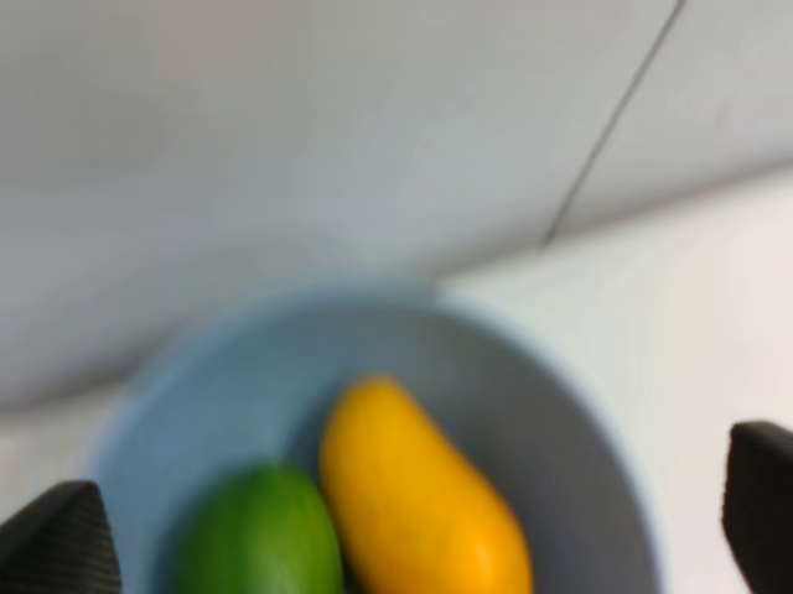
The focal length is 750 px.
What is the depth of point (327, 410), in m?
0.341
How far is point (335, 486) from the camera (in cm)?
30.4
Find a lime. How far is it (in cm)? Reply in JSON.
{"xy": [262, 538], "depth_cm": 26.6}
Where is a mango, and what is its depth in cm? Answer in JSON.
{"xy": [421, 496], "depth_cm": 29.2}
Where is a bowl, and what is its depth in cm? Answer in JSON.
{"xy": [570, 433], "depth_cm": 32.2}
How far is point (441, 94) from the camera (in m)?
0.301
